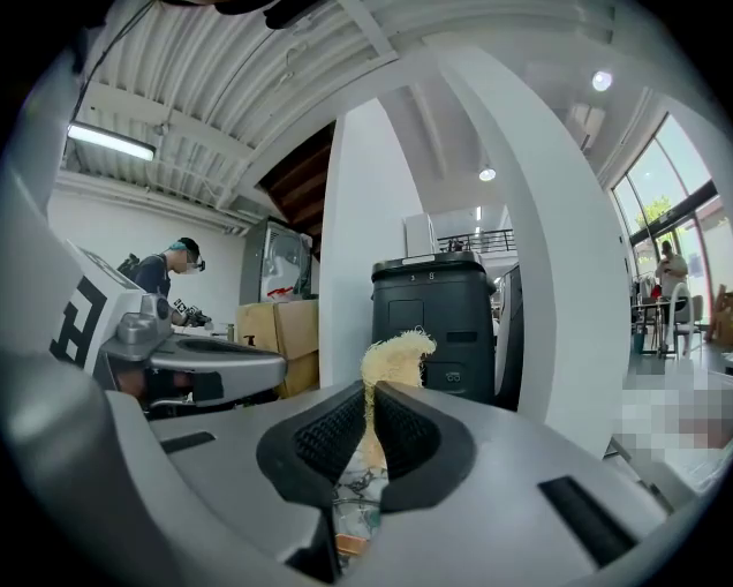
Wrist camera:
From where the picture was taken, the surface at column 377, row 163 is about 153 cm away.
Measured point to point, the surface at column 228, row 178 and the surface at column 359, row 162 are 217 cm apart.
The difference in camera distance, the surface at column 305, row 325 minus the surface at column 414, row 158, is -180 cm.
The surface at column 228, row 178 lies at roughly 189 cm from the camera.
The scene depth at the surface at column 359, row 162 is 120 cm.
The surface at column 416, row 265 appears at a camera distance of 71 cm.
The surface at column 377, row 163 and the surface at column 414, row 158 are 175 cm apart.
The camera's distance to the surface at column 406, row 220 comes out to 203 cm.
